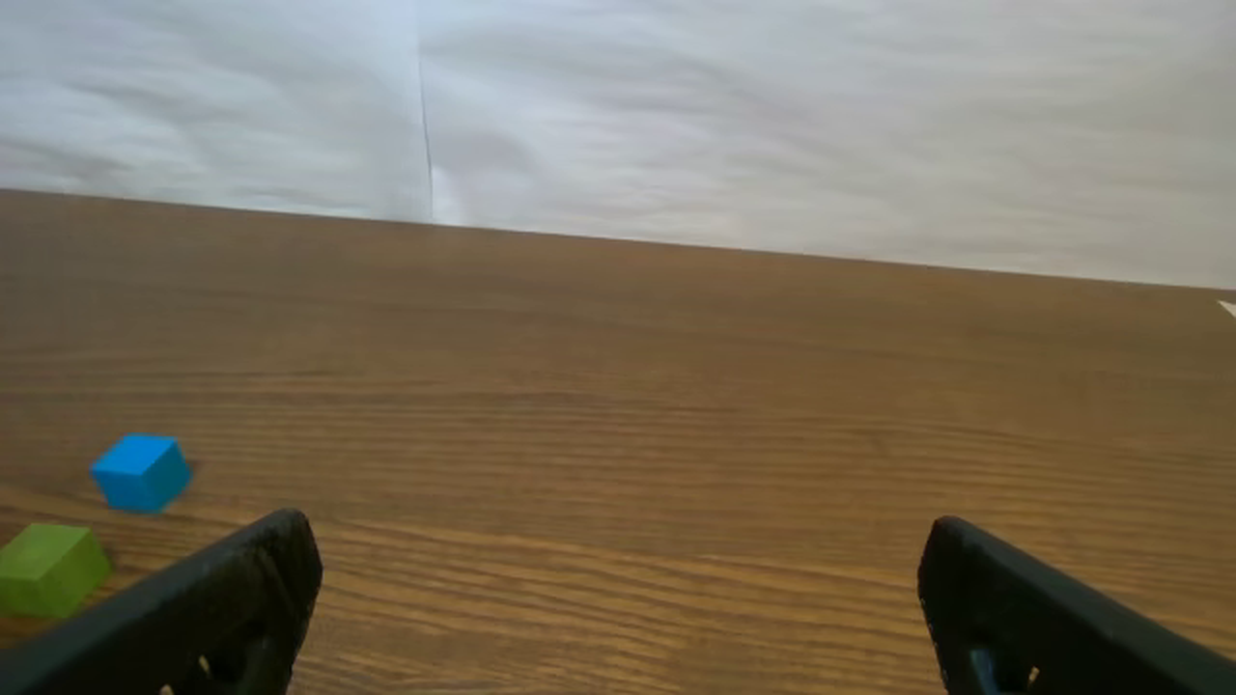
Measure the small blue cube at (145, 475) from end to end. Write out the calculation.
Real span ≈ 3.9 cm
Opposite edges: (117, 445), (169, 502)
Apparent span = √((169 - 117)² + (502 - 445)²) = 77 px
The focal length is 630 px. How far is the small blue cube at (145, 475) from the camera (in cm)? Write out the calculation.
Depth = focal length × real span / apparent span = 630 × 3.9 / 77 = 31.9 cm
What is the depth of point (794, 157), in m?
0.58
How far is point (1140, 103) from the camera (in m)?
0.52
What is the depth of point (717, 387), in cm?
43.1
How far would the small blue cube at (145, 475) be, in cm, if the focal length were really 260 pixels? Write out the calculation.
Depth = focal length × real span / apparent span = 260 × 3.9 / 77 = 13.2 cm
